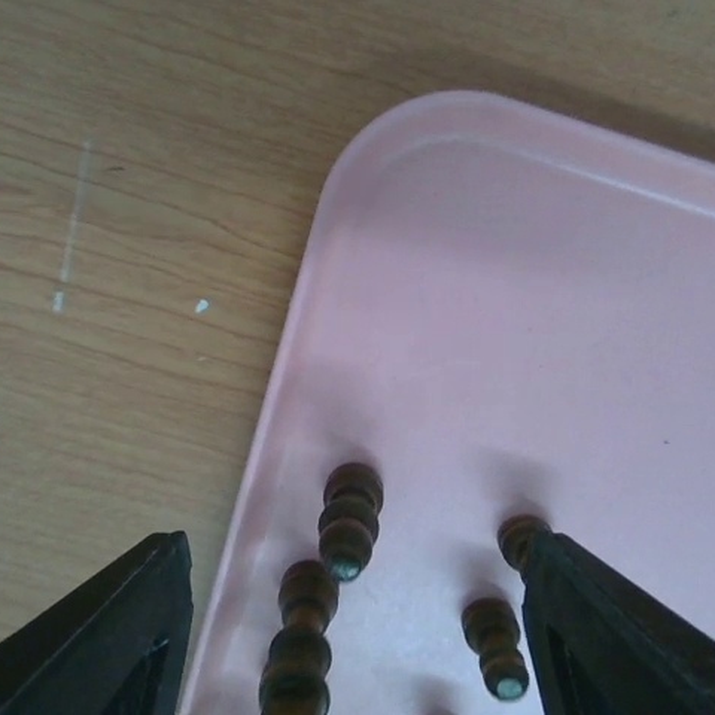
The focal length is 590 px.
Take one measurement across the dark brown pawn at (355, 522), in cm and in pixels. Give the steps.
True size: about 1.4 cm
Endpoints: (321, 518), (377, 526)
Size in pixels = sqrt((377 - 321)^2 + (526 - 518)^2) = 57 px
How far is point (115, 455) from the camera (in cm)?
16.7
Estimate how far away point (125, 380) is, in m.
0.163
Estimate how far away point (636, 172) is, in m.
0.143
